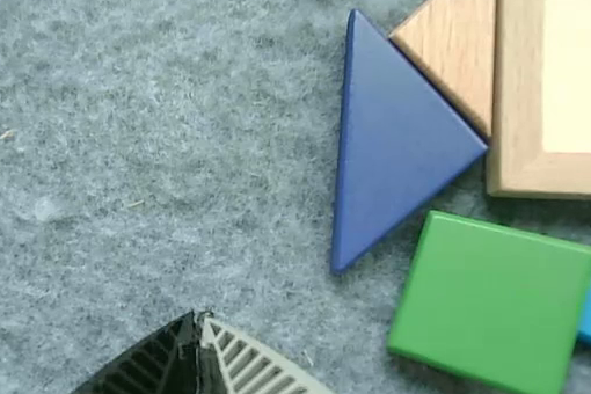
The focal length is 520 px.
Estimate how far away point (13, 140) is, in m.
0.142
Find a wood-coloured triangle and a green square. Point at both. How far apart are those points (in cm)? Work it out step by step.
Wood-coloured triangle: at (454, 43), depth ≈ 12.4 cm
Green square: at (490, 304), depth ≈ 11.5 cm
Offset in the image plane ≈ 6.1 cm
Depth offset = 12.4 − 11.5 = 0.9 cm
Distance = √(offset in the image plane² + depth offset²) = √(6.1² + 0.9²) = 6.2 cm
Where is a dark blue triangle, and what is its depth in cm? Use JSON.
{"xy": [385, 158], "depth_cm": 12.4}
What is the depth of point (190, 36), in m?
0.139
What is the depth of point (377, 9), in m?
0.136
